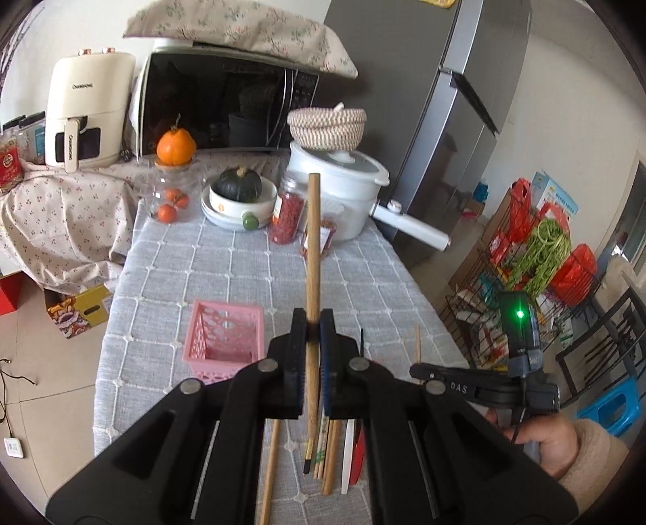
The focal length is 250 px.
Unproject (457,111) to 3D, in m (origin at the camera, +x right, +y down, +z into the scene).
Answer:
(0.403, -0.395, 0.516)

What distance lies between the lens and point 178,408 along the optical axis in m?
0.06

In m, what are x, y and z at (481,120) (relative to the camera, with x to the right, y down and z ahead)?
(0.640, -0.502, 0.673)

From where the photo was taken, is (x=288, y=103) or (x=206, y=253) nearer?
(x=206, y=253)

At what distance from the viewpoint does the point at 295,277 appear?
458 millimetres

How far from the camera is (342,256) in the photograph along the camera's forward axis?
54.6 centimetres

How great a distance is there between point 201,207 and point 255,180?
0.15 metres

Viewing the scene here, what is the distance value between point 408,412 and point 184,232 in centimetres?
50.1

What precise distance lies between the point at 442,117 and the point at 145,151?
2.382 ft

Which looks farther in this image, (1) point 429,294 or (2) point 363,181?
(1) point 429,294

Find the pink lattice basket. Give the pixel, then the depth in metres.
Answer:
(222,343), 0.290 metres

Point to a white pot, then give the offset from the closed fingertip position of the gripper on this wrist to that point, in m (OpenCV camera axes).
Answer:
(343, 182), offset (0.062, -0.175, 0.339)

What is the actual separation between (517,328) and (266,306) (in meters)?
0.34

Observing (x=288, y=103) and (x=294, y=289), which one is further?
(x=288, y=103)

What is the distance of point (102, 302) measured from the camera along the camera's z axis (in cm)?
49.4

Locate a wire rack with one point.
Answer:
(577, 290)

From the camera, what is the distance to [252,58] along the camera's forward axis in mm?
430

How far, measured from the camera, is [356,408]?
0.07 m

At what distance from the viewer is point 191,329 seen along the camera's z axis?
21.4 centimetres

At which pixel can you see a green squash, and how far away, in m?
[238, 198], 0.483 m

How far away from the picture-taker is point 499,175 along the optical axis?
198.9cm

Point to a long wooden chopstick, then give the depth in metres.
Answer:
[313,242], 0.133 metres

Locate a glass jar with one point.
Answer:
(172,194)
